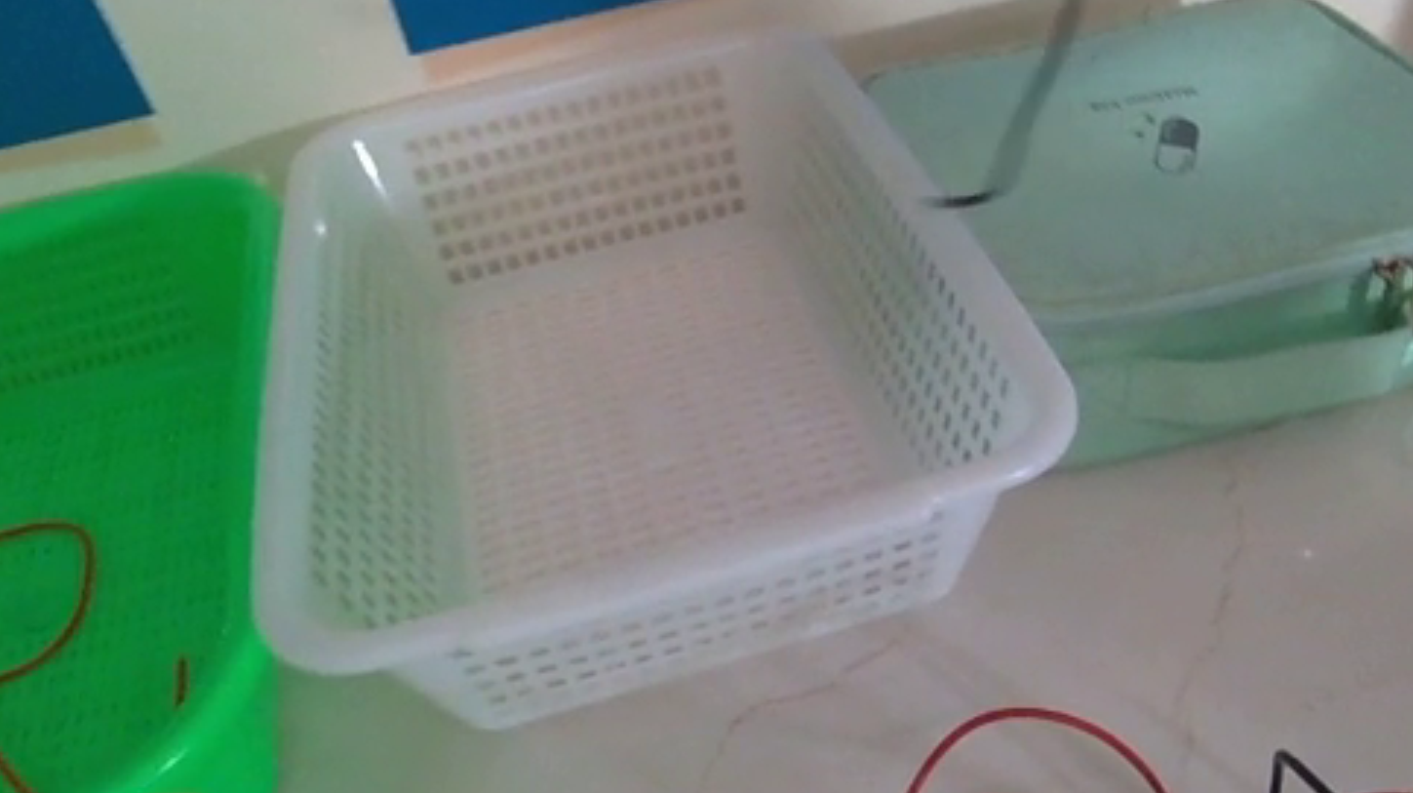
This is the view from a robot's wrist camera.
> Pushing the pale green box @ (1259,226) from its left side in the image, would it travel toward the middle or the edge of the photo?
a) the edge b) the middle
a) the edge
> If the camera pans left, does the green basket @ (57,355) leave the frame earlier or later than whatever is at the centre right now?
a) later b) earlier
a) later
